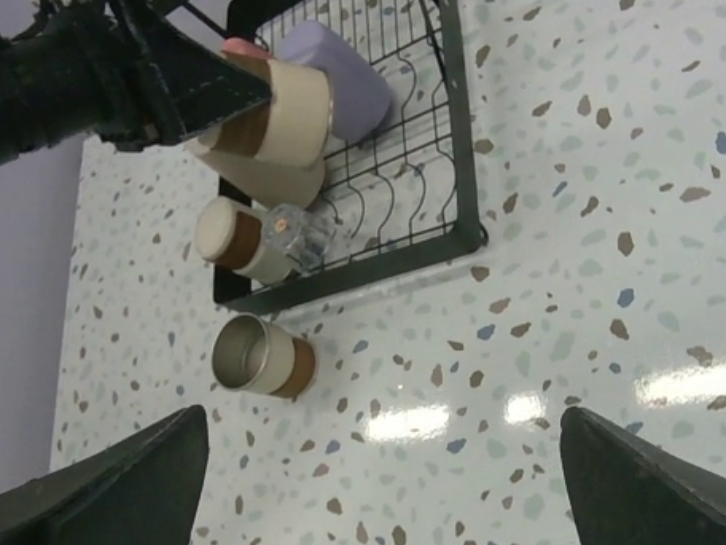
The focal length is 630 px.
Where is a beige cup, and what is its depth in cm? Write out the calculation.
Pixel: (288, 370)
Edges: (214, 348), (315, 363)
Size in pixels = √((315 - 214)² + (363 - 348)²) = 102 px
Actual size ≈ 10.2 cm
Distance from the camera = focal length × actual size / size in pixels = 630 × 10.2 / 102 = 63.0 cm
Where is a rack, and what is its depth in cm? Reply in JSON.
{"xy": [398, 195], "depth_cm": 63.9}
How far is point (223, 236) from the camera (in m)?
0.606
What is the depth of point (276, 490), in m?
0.648
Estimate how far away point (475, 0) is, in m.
0.643
